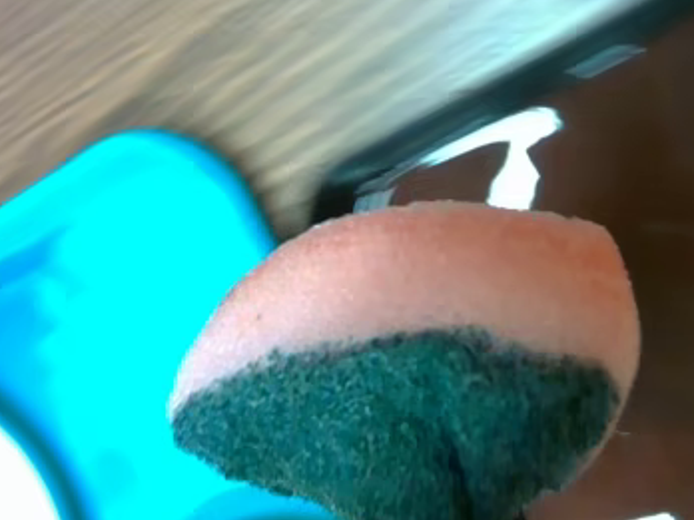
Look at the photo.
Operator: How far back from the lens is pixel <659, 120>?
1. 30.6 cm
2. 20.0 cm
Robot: 2
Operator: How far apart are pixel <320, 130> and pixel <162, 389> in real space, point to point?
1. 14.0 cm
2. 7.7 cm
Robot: 1
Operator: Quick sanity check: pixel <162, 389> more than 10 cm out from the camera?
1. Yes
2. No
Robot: 1
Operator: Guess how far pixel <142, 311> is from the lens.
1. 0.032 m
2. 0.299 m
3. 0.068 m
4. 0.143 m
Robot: 2
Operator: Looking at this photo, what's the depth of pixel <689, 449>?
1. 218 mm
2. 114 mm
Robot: 1
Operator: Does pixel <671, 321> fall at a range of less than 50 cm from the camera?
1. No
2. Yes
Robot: 2
